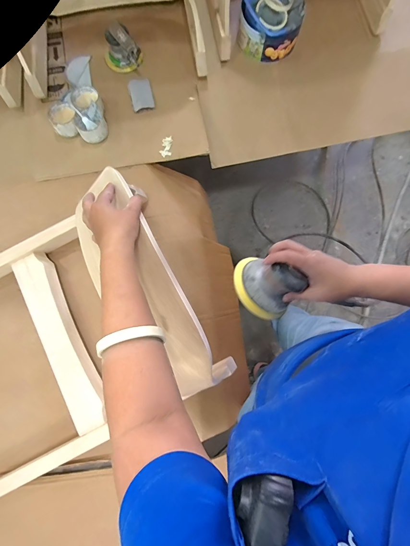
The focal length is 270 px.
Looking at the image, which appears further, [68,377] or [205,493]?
[68,377]

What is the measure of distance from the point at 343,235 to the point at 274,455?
4.590ft

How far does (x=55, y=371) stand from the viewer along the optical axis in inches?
24.43

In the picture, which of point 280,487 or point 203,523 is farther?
point 203,523

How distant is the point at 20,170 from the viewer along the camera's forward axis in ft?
2.561

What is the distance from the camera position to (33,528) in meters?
0.815

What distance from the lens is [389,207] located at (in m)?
1.382

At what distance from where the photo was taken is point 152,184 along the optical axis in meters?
0.738

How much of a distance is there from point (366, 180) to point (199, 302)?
48.04 inches

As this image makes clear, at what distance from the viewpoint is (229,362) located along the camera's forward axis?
0.614 meters

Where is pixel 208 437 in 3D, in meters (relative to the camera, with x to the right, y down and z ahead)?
(0.007, 0.395, 0.642)

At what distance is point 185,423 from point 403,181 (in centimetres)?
165.4

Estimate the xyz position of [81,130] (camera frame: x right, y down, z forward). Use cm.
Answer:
(-34.8, -40.2, 75.8)

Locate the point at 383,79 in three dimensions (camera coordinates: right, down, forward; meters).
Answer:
(0.527, -0.573, 0.793)

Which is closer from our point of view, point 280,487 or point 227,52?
point 280,487

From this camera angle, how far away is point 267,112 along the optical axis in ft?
2.837

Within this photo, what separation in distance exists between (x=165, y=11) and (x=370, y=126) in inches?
30.28

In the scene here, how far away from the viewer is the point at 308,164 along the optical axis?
4.479 ft

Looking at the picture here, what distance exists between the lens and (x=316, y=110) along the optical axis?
85.7 cm

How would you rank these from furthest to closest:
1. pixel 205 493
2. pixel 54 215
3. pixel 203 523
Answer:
pixel 54 215, pixel 205 493, pixel 203 523

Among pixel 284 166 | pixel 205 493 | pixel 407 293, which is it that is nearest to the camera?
pixel 205 493

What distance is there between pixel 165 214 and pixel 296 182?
942 millimetres

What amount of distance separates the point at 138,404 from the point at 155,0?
1.160 meters
